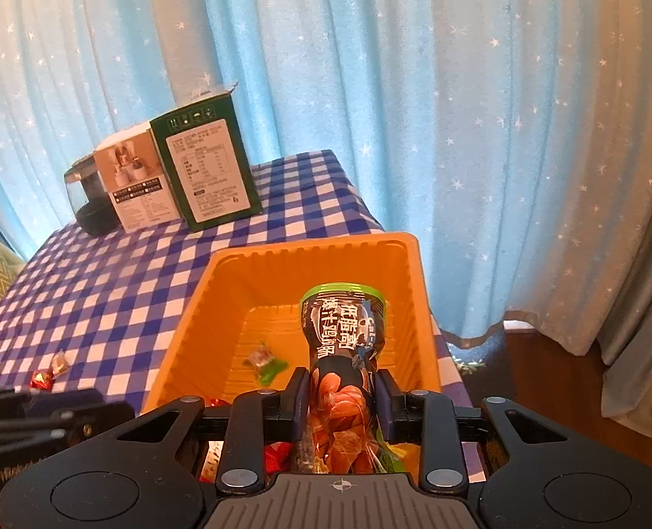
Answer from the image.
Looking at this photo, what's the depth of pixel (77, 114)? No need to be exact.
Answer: About 77 centimetres
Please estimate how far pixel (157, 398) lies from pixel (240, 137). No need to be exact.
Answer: About 38 centimetres
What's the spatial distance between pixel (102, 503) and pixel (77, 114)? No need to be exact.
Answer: About 111 centimetres
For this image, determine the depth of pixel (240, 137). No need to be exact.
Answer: About 48 centimetres
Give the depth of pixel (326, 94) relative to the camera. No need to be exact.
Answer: About 69 centimetres
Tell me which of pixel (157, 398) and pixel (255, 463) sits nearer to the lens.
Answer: Pixel (255, 463)
